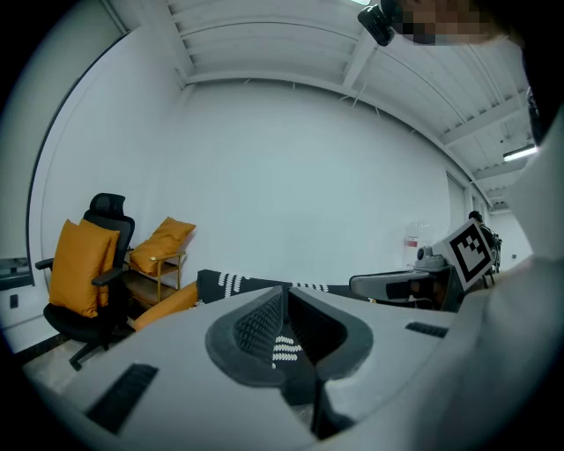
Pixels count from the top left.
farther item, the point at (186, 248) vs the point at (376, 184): the point at (376, 184)
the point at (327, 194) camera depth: 109.6 cm
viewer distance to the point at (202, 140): 105.1 cm
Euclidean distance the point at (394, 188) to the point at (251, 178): 144.8 cm
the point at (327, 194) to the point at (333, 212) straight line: 16.7 cm
